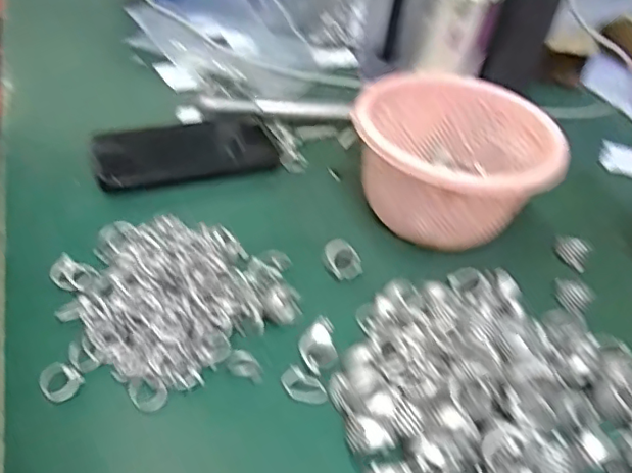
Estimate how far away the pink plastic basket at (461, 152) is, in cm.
45.1
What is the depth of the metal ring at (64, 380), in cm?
34.1
